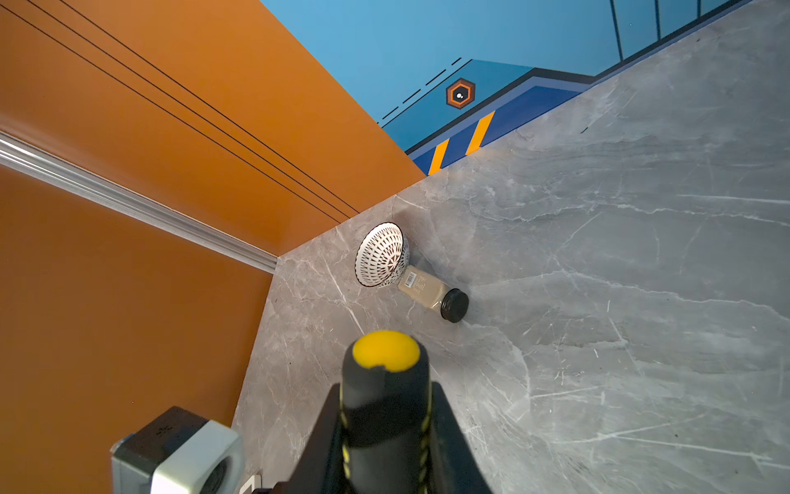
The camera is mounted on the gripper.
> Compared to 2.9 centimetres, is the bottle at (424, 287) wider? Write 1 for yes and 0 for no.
1
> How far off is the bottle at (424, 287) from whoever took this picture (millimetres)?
404
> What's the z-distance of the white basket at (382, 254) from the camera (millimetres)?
533
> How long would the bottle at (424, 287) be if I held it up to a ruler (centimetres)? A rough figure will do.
11
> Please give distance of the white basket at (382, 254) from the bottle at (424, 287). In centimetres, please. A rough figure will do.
15
